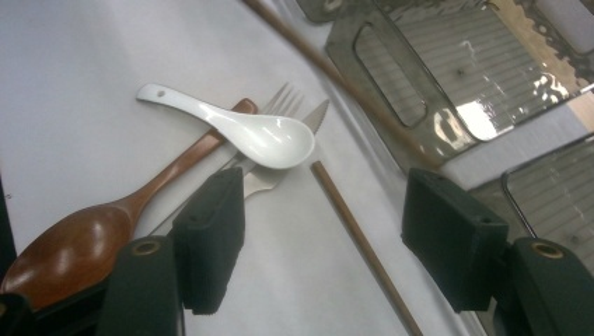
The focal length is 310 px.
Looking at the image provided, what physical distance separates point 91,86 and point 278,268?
0.187 meters

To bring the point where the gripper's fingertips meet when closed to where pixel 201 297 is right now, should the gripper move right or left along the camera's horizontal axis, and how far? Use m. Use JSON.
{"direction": "left", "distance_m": 0.031}

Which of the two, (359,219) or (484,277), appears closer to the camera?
(484,277)

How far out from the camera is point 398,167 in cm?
25.3

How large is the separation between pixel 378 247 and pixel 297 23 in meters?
0.216

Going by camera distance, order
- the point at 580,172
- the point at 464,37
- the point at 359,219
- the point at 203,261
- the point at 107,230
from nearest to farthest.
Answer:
the point at 203,261, the point at 107,230, the point at 359,219, the point at 580,172, the point at 464,37

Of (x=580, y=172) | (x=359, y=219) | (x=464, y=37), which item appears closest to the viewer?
(x=359, y=219)

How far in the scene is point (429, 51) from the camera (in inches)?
12.35

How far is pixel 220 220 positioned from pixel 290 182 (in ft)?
0.497

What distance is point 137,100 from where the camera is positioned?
224 millimetres

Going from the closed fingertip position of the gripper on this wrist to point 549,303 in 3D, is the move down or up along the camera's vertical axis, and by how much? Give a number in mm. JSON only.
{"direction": "down", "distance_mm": 16}

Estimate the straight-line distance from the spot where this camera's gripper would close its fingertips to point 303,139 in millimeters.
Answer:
105

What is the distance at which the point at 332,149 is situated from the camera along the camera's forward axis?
24.6 cm

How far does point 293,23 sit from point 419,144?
0.167 meters

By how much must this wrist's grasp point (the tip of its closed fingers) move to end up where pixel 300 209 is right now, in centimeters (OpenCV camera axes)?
(-0.6, 2.3, 10.8)

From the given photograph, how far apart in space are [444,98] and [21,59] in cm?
29.0

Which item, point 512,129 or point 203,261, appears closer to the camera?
point 203,261

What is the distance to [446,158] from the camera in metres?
0.212

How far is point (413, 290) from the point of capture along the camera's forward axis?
0.217m

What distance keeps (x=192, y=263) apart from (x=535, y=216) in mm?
306

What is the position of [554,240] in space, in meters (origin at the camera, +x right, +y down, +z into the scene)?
(0.222, 0.062, 0.260)

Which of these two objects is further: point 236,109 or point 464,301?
point 236,109

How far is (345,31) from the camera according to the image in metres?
0.248

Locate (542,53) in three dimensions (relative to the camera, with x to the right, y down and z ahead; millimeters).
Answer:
(283, -132, 348)

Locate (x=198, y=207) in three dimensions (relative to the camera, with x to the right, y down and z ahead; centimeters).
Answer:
(-2.4, 1.0, 7.6)

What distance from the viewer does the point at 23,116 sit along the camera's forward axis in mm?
201

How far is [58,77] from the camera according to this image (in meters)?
0.216
